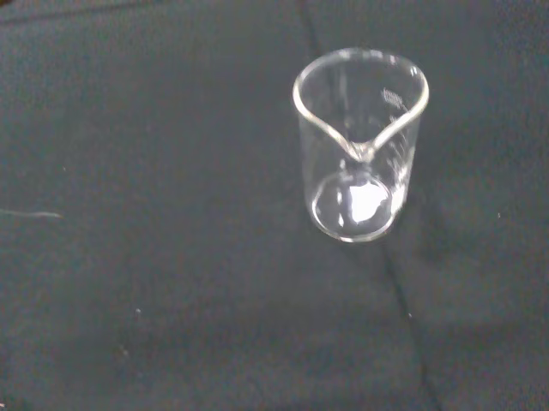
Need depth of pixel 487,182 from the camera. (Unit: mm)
I'd say 368 mm.
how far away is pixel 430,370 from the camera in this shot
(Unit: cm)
The camera is 30.3 cm from pixel 430,370.
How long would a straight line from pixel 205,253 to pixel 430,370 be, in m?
Roughly 0.158 m.
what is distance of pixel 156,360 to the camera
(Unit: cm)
It's about 31.1 cm away.
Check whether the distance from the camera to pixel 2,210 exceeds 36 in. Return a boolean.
false
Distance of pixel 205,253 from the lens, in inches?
It's roughly 13.9 in from the lens.
